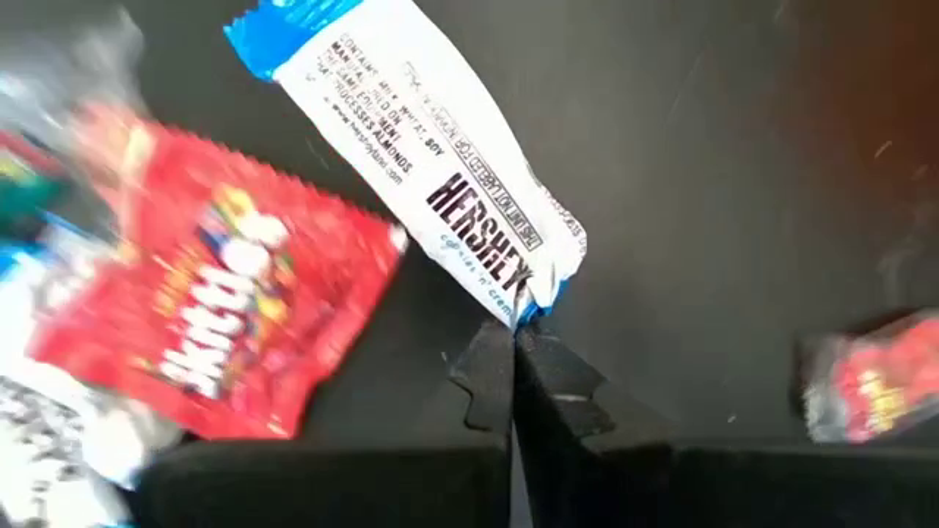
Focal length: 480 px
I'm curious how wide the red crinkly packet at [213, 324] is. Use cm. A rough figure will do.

6 centimeters.

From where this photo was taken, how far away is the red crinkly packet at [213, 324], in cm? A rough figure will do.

12 centimeters.

